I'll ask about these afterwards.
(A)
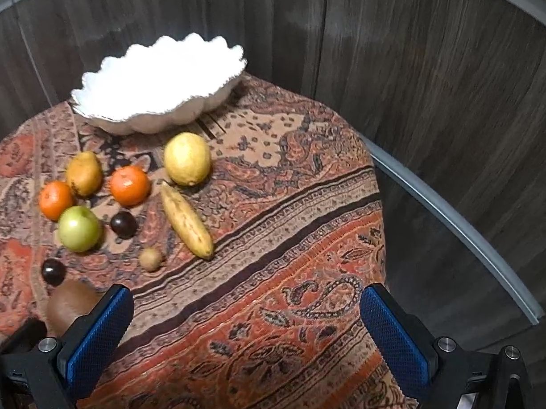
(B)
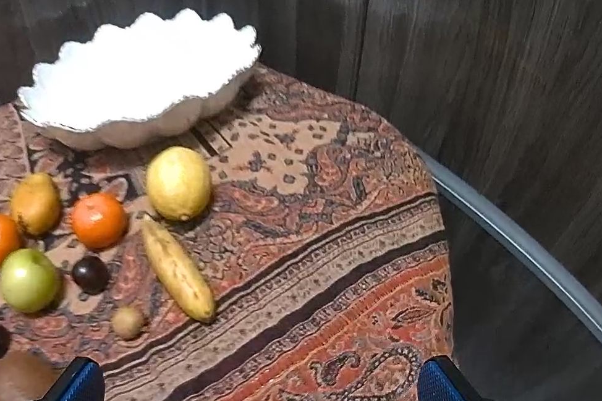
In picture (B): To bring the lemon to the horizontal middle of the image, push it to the right.
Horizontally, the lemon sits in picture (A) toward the left.
